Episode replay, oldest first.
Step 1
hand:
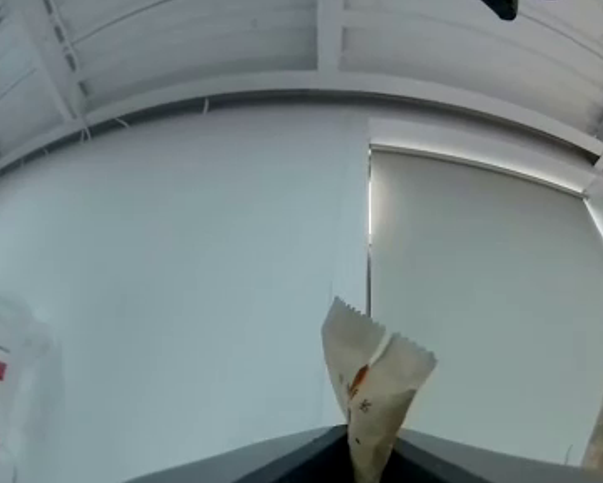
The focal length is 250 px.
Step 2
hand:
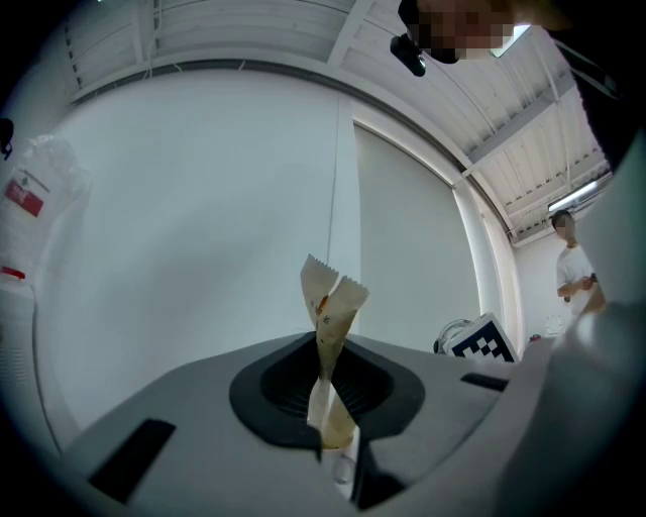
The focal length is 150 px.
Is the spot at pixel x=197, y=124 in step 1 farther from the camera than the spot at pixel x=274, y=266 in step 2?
Yes.

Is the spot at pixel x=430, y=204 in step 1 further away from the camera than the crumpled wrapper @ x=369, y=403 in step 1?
Yes.

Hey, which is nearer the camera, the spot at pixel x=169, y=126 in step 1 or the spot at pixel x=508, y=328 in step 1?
spot at pixel x=508, y=328 in step 1

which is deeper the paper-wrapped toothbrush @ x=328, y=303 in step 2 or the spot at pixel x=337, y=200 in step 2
spot at pixel x=337, y=200 in step 2

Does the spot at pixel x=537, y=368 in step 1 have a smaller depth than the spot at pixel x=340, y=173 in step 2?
No.

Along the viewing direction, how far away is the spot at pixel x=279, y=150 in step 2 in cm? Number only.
43.9

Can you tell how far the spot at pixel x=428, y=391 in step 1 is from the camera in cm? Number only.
60.2

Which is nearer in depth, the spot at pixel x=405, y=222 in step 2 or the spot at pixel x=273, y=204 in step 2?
spot at pixel x=273, y=204 in step 2

